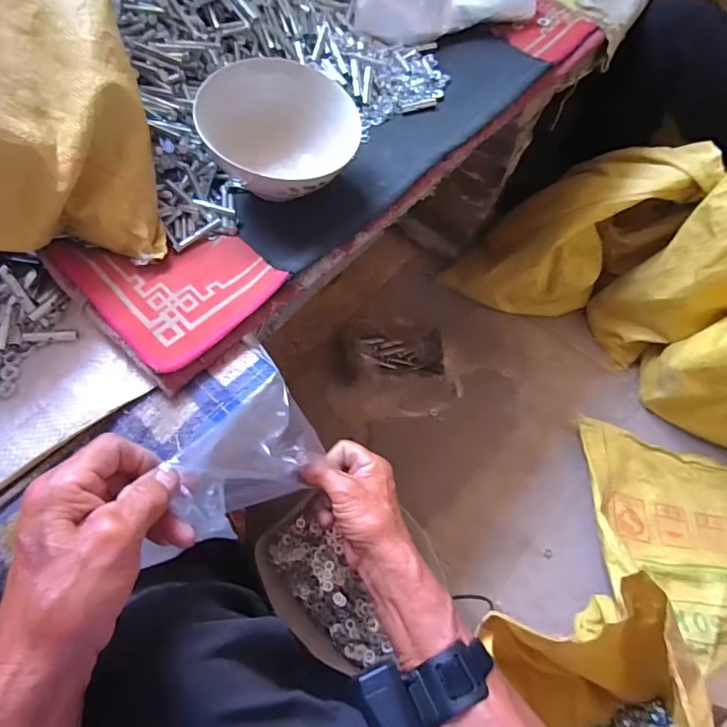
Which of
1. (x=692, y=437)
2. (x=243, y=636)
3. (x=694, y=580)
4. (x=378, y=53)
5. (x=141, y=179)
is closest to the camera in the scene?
(x=243, y=636)

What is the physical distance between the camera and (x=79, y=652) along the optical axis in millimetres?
220

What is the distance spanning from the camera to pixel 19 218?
342 millimetres

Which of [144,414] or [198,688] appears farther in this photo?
[144,414]

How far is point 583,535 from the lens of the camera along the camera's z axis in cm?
83.4

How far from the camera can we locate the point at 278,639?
1.090 ft

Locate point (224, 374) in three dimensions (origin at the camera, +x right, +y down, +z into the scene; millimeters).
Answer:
(-119, 9, 388)

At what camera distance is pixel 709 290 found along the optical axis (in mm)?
787

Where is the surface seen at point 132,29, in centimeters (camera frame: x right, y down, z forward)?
(-23.9, -34.6, 45.3)

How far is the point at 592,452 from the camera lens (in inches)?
34.31

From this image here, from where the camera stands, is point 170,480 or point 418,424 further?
point 418,424

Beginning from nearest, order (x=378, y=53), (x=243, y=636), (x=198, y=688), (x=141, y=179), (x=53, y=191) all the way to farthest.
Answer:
(x=198, y=688)
(x=243, y=636)
(x=53, y=191)
(x=141, y=179)
(x=378, y=53)

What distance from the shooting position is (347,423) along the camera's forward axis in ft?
2.774

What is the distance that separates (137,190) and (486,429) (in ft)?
2.357

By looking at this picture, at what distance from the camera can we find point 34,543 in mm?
220

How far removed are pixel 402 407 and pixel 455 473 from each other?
0.153 m

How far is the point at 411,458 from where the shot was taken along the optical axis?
84.9 cm

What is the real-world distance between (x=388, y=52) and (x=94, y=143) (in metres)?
0.398

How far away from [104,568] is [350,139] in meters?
0.401

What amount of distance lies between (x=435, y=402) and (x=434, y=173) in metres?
0.457

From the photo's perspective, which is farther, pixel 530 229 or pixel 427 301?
pixel 427 301

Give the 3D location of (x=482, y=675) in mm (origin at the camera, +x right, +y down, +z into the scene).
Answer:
(84, 221, 338)

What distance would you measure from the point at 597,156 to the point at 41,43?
97.4 cm
